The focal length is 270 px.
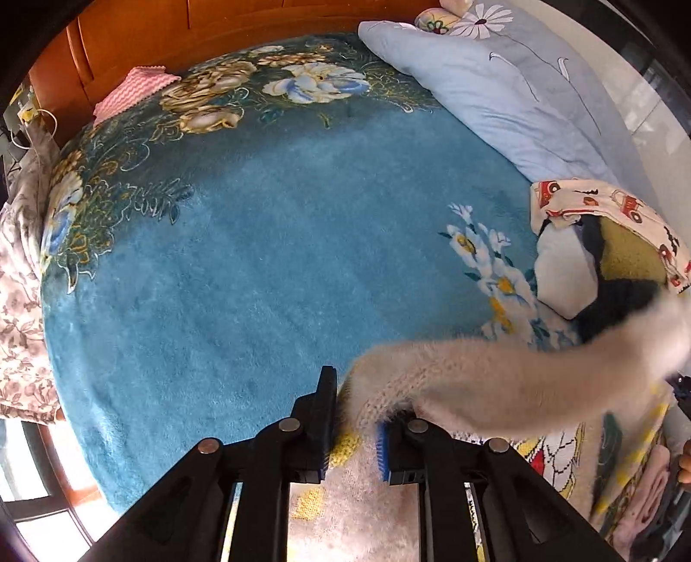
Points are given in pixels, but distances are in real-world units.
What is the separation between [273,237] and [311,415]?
0.620ft

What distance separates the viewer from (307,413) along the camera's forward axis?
8.5cm

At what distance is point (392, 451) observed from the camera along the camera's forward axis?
0.073 m

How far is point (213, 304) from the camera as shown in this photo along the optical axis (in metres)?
0.203

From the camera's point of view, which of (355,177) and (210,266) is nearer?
(210,266)

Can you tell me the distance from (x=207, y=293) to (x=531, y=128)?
52.9 centimetres

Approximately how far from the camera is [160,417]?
0.164 m

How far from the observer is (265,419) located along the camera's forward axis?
0.592 feet

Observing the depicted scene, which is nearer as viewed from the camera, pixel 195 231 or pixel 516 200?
pixel 195 231

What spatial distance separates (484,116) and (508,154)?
0.079m

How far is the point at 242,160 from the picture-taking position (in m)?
0.264

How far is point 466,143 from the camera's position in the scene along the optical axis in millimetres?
336

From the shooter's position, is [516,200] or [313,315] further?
[516,200]

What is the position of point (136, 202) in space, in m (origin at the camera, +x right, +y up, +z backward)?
(-0.255, 0.121, -0.223)

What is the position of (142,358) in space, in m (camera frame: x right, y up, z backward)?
(-0.181, -0.047, -0.176)

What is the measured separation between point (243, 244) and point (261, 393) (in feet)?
0.433

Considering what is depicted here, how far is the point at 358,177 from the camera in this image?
27.4 centimetres

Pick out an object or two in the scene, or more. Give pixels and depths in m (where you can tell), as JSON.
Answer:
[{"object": "sweater", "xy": [475, 380]}, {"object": "blanket", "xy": [259, 259], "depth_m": 0.224}]
